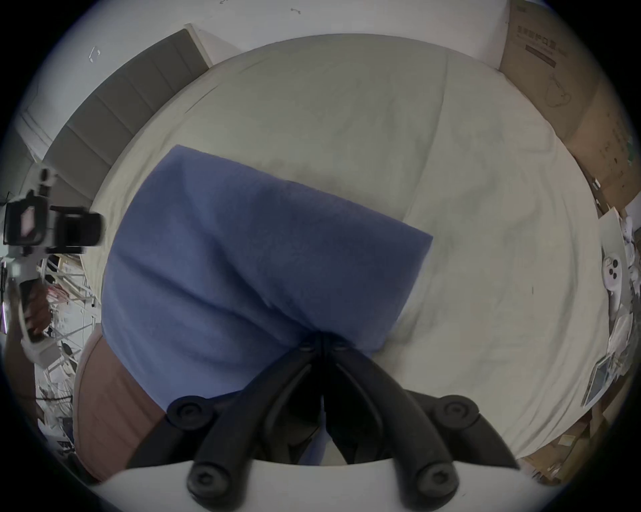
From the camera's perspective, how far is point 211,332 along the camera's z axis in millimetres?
119

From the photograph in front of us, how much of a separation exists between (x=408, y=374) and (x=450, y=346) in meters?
0.032

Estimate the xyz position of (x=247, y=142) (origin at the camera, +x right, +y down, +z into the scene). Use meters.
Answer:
(-0.079, -0.123, 0.171)

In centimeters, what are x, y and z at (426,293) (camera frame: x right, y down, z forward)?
(6.6, 2.3, 10.4)

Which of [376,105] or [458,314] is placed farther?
[376,105]

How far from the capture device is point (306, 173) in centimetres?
14.2

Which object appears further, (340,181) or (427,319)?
(340,181)

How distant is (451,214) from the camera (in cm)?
11.5

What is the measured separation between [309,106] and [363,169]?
125 mm

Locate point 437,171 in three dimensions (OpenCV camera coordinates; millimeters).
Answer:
(96, -70, 127)

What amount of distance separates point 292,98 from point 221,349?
11.44 inches

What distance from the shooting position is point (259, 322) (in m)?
0.118

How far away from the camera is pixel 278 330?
116 mm

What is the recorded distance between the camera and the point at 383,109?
159 mm

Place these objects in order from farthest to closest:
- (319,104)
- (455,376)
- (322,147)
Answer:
1. (319,104)
2. (322,147)
3. (455,376)

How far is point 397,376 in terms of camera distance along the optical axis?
0.093 metres

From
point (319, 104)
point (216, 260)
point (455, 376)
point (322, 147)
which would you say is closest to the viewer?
point (455, 376)

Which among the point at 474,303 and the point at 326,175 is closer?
the point at 474,303

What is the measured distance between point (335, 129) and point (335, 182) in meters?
0.070

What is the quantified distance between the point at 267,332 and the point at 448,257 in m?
0.130

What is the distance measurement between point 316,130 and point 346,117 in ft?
0.119

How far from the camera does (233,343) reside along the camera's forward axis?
0.116 m

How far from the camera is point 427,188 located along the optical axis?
0.123 meters
